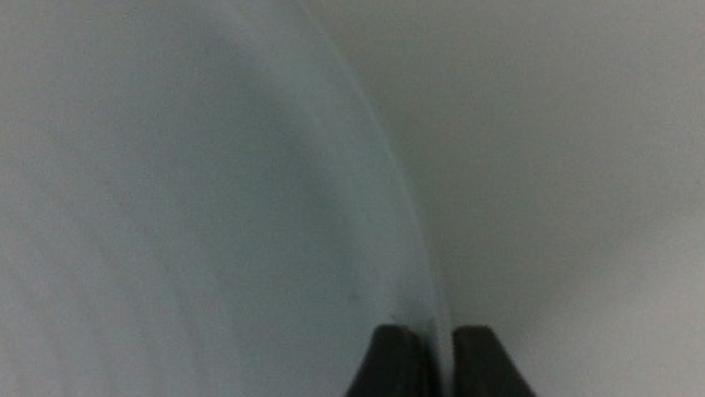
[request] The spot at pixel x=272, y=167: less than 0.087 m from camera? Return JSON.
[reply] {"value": false}
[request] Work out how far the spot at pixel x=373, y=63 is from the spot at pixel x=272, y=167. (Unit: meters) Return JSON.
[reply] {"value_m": 0.022}
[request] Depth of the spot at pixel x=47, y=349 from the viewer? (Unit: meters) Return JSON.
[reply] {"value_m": 0.137}
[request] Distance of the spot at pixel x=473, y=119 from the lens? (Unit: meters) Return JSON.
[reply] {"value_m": 0.124}
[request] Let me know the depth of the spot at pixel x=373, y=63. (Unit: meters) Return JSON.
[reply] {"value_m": 0.126}
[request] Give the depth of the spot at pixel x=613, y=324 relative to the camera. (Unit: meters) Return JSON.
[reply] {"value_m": 0.129}
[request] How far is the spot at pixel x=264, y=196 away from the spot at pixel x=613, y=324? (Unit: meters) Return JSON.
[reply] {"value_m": 0.057}
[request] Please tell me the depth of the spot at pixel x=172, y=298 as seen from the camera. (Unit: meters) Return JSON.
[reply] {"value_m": 0.132}
